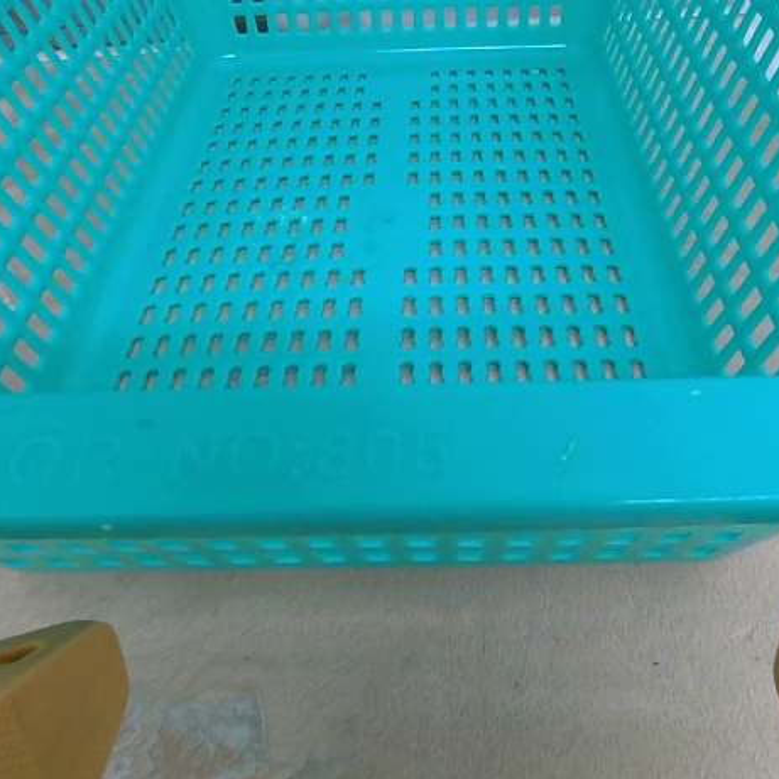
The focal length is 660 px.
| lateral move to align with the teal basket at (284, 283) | Left: 5.7 centimetres. |
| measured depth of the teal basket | 23.5 centimetres. |
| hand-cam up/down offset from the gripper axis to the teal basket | Up: 0.7 centimetres. |
